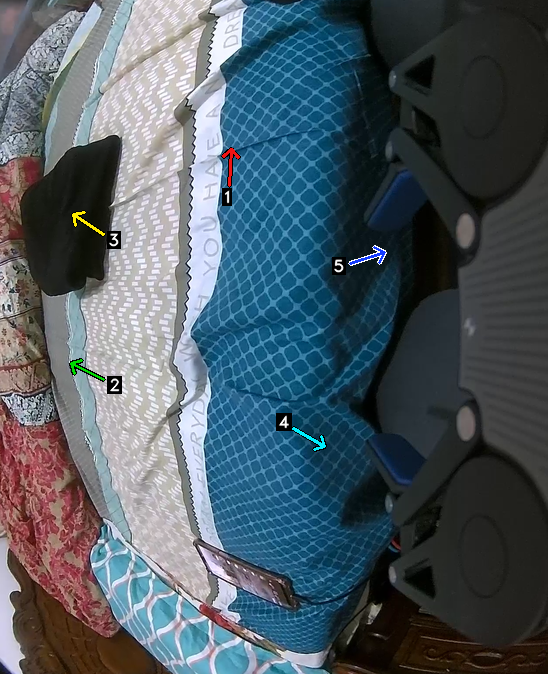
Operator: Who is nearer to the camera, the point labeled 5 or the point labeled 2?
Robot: The point labeled 5 sits closer.
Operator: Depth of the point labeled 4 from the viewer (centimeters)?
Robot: The depth is 25.4 cm.
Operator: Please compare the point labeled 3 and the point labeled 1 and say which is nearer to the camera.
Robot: The point labeled 1 is closest.
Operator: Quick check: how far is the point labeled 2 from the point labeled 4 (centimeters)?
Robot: They're about 53.5 cm apart.
